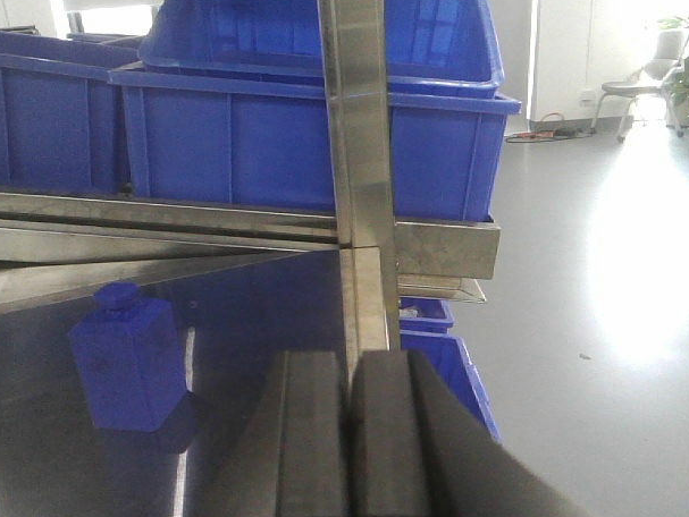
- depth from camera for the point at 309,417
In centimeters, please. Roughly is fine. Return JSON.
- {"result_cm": 9}
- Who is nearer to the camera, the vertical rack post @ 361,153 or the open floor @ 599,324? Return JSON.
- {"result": "vertical rack post"}
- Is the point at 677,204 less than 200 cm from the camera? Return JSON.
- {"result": false}
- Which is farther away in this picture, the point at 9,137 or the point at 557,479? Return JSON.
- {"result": "point at 557,479"}
